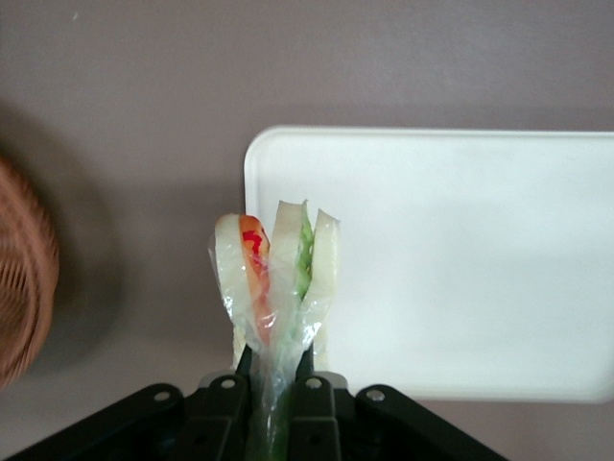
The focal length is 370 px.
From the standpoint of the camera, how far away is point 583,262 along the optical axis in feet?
1.130

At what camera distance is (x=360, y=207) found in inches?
13.22

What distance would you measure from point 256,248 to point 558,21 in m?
0.313

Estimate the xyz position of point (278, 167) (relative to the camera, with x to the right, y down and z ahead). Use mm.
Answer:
(-27, -60, 328)

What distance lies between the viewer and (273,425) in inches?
4.49

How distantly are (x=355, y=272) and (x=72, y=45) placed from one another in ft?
1.018

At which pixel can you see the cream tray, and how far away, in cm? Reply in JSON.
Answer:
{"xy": [461, 259], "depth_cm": 34.6}

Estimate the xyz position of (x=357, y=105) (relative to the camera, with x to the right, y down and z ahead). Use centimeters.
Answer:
(4.0, -11.0, 31.4)

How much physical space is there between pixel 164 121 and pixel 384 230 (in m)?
0.216

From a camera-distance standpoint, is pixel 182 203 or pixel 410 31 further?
pixel 182 203

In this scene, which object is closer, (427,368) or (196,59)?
(196,59)

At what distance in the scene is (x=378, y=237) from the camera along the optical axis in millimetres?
343

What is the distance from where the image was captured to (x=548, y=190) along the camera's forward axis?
327 millimetres

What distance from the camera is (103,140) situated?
327 mm

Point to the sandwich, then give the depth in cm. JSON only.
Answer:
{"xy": [274, 279], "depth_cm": 14.2}

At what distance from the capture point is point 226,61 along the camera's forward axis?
30.7cm

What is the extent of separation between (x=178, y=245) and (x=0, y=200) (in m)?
0.138

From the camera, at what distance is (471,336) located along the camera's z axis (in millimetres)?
368
